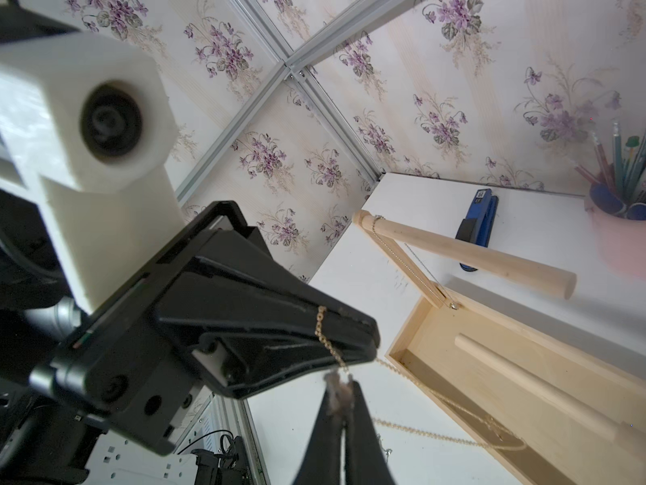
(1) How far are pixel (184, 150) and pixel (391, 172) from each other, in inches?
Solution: Around 22.3 inches.
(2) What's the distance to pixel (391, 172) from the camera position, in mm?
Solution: It's roughly 833 millimetres from the lens.
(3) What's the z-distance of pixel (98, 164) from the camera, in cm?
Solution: About 7.5 centimetres.
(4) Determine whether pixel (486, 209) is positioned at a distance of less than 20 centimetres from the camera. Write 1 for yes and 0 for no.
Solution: 0
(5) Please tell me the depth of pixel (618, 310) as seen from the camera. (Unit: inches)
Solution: About 12.5 inches from the camera.
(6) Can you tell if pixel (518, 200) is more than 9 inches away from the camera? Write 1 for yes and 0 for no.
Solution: 1
